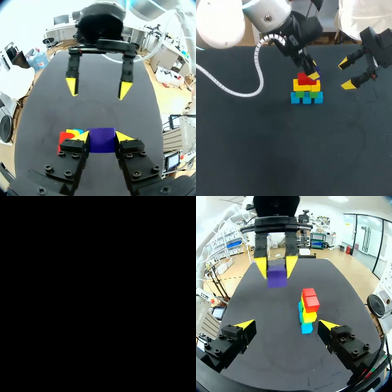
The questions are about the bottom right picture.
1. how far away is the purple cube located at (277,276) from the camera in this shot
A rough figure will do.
I'd estimate 14 centimeters.
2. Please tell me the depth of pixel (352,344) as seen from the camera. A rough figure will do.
Approximately 5 centimeters.
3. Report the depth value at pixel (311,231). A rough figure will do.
342 centimeters, roughly.
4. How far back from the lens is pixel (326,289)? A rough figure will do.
I'd say 42 centimeters.
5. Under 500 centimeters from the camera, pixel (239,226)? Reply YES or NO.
YES
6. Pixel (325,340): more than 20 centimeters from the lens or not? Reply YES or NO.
NO
